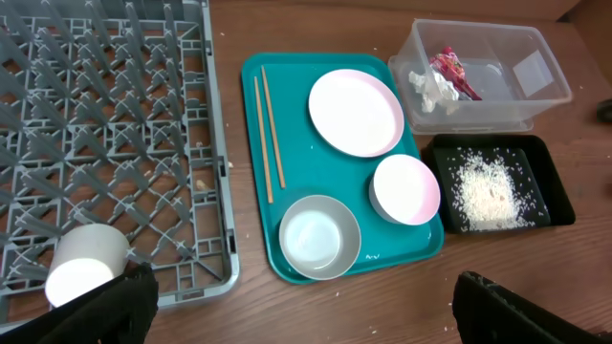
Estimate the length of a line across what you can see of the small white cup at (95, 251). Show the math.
Physical size ≈ 8.6 cm
Edges: (48, 277), (124, 237)
Size in pixels = √((124 − 48)² + (277 − 237)²) = 86 px
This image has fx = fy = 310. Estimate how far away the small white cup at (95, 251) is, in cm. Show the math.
Distance = focal length × physical size / size in pixels = 310 × 8.6 / 86 = 31.0 cm
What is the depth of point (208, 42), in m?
0.45
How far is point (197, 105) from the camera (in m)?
0.50
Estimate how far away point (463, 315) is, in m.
0.09
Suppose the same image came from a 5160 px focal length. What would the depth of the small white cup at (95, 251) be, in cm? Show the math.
Distance = focal length × physical size / size in pixels = 5160 × 8.6 / 86 = 516.0 cm
